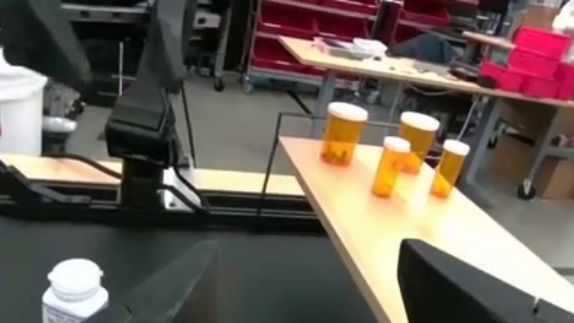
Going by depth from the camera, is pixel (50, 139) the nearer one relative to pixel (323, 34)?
Yes
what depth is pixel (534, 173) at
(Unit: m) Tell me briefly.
About 3.35 meters from the camera.
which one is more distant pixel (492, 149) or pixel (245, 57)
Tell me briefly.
Pixel (245, 57), by depth.
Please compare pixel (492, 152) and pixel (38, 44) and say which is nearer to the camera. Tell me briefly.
That would be pixel (38, 44).
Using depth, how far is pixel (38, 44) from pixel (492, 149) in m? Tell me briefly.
About 3.88 meters apart.
